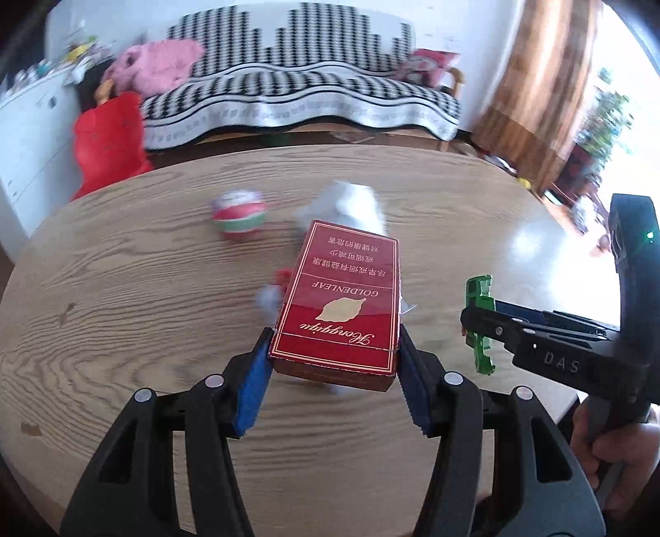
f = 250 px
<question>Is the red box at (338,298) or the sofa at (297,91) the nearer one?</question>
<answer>The red box</answer>
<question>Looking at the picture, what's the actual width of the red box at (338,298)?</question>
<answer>Approximately 2.1 in</answer>
